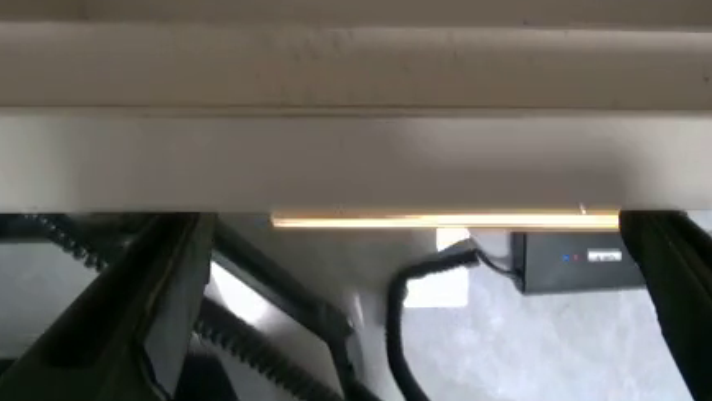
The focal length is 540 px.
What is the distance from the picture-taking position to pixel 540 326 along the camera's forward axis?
721 mm

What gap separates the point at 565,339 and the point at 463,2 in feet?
1.958

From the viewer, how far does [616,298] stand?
2.334 ft

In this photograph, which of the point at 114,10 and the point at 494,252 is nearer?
the point at 114,10

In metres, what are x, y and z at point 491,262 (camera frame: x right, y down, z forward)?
(0.177, 0.081, 0.691)

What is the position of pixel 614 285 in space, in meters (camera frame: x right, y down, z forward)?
(0.332, 0.109, 0.667)

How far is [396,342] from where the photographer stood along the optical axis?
719mm

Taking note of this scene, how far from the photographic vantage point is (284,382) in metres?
0.430

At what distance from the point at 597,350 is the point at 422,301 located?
0.866 ft

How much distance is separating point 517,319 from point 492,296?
5.0 cm

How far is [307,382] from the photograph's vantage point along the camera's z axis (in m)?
0.438

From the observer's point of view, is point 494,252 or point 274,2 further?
point 494,252

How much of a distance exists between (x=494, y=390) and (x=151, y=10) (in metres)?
0.674

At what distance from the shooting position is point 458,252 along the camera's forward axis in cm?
69.4

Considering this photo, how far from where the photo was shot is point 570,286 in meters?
0.668

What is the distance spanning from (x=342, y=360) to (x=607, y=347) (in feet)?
1.522

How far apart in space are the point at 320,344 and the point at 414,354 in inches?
12.76

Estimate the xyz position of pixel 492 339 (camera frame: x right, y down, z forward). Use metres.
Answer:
(0.190, 0.192, 0.727)

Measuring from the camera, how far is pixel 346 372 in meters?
0.458

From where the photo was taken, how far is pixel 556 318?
2.354ft
